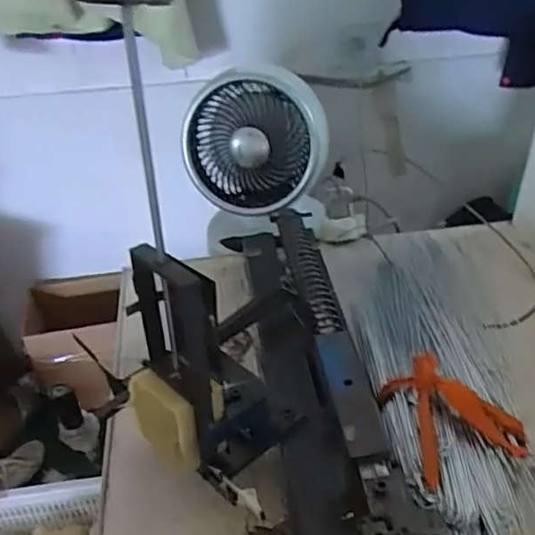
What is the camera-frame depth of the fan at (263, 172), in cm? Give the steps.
Edge pixels: (222, 73), (222, 251)
Physical span across the view ≈ 28.6 cm
Span in the image = 251 - 73 = 178 px
Focal length ≈ 580 px
Distance from the camera = focal length * physical span / span in the image = 580 * 28.6 / 178 = 93.2 cm
